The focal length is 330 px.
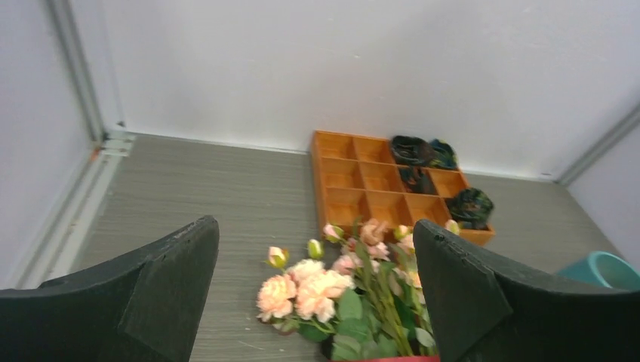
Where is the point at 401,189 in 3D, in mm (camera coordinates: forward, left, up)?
(668, -166, -13)

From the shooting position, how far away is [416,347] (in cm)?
46.6

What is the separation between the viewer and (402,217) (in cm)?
64.6

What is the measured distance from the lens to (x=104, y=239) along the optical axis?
19.49 inches

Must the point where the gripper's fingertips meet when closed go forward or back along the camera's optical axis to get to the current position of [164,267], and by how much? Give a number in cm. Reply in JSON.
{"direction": "back", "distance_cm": 5.3}

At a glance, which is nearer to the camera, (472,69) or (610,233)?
(472,69)

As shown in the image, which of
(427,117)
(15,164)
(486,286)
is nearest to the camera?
(486,286)

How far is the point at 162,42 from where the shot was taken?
55.7 cm

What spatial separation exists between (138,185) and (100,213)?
7.9cm

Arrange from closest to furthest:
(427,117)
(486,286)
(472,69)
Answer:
(486,286)
(472,69)
(427,117)

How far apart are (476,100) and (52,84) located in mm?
798

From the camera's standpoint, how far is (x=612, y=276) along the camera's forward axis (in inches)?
16.46

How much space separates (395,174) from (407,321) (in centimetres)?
30.5

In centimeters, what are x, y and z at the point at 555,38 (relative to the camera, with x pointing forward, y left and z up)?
(62.7, -45.9, 28.3)

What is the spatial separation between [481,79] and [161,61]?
2.067ft

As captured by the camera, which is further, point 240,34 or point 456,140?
point 456,140

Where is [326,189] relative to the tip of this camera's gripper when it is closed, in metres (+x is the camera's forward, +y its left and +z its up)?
(0.472, -0.015, 0.006)

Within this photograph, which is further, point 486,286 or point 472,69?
point 472,69

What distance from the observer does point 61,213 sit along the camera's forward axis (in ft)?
1.752

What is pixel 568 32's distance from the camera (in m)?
0.622

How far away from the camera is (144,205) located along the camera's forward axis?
55.3 centimetres

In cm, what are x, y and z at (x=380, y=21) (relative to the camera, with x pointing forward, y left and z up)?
(57.2, -10.6, 28.6)

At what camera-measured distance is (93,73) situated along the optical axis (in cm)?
57.5

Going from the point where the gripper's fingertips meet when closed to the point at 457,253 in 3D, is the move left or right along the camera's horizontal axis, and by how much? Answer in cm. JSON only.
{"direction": "right", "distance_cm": 4.5}

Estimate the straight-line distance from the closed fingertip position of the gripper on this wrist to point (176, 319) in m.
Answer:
0.068

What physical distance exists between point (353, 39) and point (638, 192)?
757 millimetres
